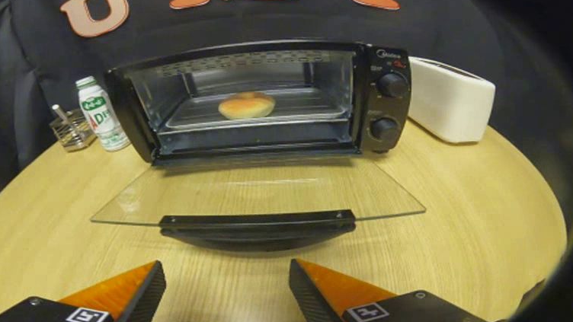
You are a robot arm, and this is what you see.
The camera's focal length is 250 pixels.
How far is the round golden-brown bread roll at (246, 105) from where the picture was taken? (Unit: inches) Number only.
12.4
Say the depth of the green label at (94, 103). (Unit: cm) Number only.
34.9
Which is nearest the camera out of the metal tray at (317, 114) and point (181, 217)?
point (181, 217)
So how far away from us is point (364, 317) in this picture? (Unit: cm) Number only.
7.2
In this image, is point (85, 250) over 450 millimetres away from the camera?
No.
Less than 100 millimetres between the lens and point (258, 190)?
No.
